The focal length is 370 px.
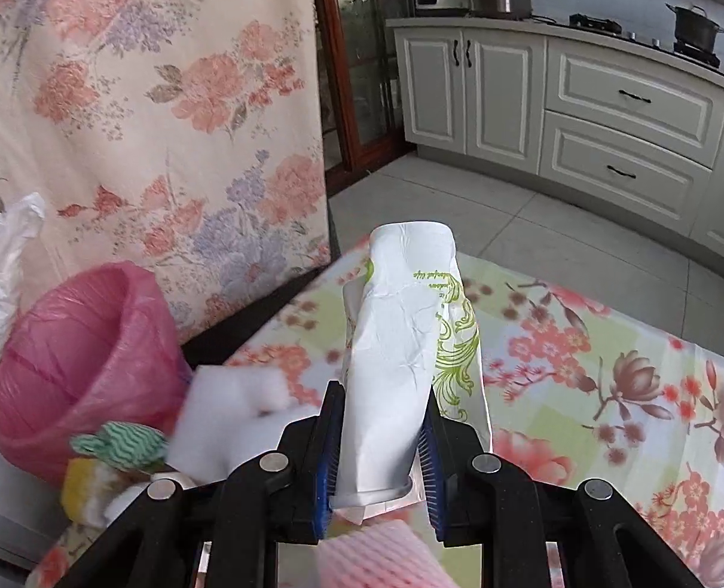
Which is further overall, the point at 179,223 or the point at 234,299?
the point at 234,299

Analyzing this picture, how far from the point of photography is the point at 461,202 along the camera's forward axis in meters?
1.569

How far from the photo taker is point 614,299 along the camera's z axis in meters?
1.055

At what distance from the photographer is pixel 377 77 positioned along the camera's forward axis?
1.871m

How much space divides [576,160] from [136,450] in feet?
5.373

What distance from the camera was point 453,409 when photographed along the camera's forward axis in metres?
0.145

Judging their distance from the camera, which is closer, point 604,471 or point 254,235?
point 604,471

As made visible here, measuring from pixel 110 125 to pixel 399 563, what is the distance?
494 millimetres

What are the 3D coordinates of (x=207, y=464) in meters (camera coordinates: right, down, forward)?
(-0.103, 0.111, 0.209)

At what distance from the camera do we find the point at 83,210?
36.0cm

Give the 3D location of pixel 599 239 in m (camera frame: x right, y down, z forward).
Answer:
(0.966, -0.231, 1.272)

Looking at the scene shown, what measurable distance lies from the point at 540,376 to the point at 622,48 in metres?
1.333

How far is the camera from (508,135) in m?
1.449

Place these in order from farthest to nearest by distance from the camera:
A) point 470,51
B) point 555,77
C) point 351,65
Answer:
point 351,65
point 470,51
point 555,77

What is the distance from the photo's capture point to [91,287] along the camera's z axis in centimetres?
36.1

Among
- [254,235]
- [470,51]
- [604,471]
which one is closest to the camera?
[604,471]

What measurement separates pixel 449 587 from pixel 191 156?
0.531 metres

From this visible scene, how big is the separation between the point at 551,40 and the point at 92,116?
57.81 inches

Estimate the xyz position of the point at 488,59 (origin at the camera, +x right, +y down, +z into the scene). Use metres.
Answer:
(0.524, -1.001, 1.266)

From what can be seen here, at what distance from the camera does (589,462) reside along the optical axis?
20.1 cm

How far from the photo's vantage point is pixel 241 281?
0.587m

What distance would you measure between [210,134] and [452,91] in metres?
1.419

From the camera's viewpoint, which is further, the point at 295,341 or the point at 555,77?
the point at 555,77
